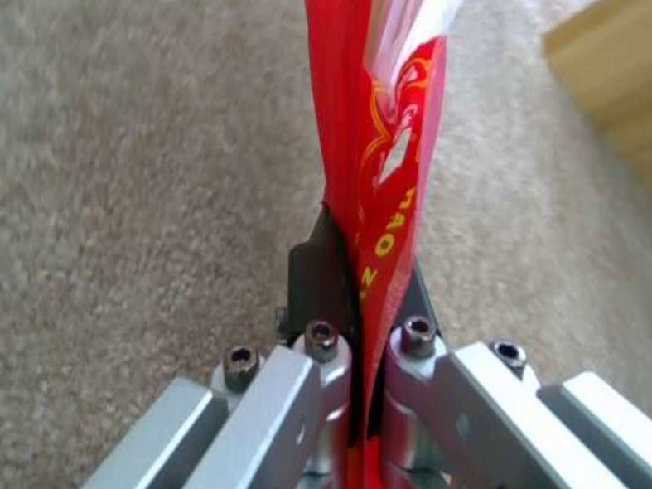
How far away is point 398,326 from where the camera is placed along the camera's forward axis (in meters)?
0.105

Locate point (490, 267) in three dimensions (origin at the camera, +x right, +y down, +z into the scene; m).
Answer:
(0.120, 0.012, 0.303)

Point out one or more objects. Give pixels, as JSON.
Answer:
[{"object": "red cup", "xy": [371, 121]}]

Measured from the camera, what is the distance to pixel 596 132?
20.17 inches

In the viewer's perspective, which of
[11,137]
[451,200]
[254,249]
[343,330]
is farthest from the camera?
[451,200]

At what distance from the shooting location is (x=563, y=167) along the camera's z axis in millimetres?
424

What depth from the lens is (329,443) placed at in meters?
0.095

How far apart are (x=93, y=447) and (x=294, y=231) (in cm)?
10.8

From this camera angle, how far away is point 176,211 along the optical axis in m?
0.164

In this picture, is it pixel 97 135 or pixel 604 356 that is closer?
pixel 97 135

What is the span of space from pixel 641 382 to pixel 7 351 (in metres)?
0.558

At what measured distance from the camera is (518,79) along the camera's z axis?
393mm

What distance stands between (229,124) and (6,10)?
0.087m

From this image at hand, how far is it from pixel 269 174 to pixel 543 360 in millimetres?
258

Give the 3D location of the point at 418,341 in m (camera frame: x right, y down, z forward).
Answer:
(0.022, 0.017, 0.097)

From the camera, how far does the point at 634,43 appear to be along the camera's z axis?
1.397 ft

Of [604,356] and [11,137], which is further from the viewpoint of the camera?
[604,356]

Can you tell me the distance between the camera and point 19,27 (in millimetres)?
138
